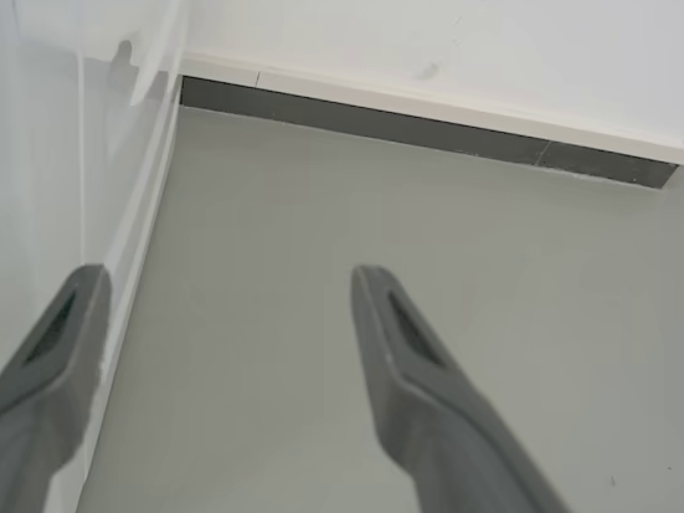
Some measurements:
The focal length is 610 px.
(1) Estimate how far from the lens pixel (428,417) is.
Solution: The depth is 8.7 cm.
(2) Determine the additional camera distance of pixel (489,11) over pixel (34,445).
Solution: It's 68.8 cm deeper.
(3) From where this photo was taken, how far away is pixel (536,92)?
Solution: Its depth is about 83.5 cm.
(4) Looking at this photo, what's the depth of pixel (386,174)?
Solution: Somewhere near 82.0 cm.
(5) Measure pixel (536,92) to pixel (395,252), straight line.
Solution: Just about 30.4 cm.
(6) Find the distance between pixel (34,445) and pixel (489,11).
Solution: Straight line: 78.5 cm.
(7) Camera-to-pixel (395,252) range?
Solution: The camera is 71.1 cm from pixel (395,252).
